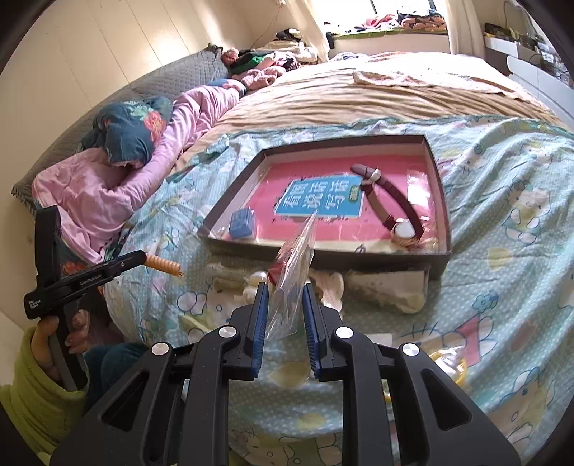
Let me know whether the floral pillow located at <129, 125> is farther from the camera than 200 mm. Yes or no? Answer: Yes.
Please determine whether the shallow box located at <440, 202> is closer to the camera than the point at <385, 139>. Yes or no? Answer: Yes.
Which one is closer up, the point at <220, 106> or the point at <419, 70>? Answer: The point at <419, 70>.
Distance of the point at <235, 129> from the lens? Answer: 742 mm.
What's the camera's distance to the point at <160, 143>? Answer: 668 mm.
How far is the point at <161, 294> to the shallow box located at <440, 202>? Answer: 395 mm.
